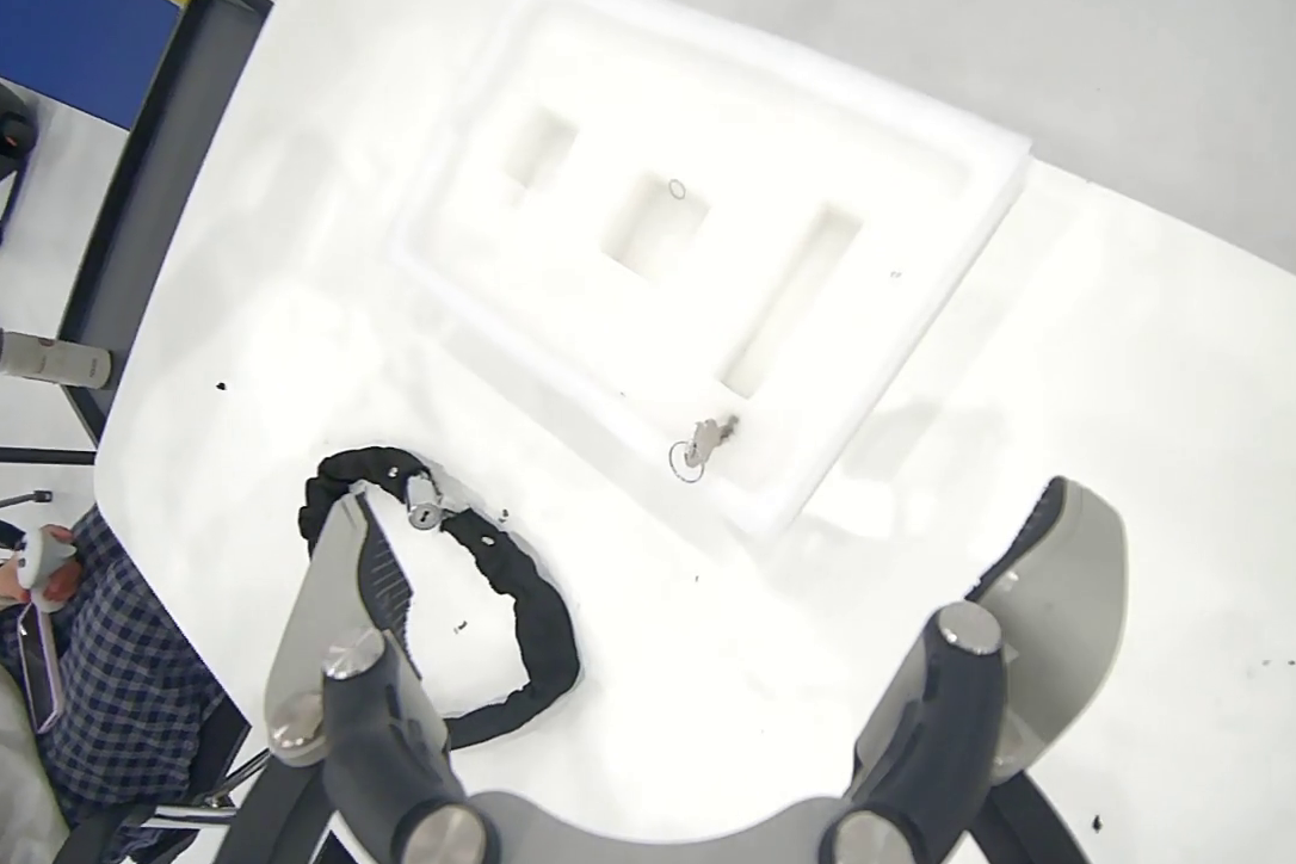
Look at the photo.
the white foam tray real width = 211 mm
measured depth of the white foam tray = 245 mm
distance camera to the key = 275 mm
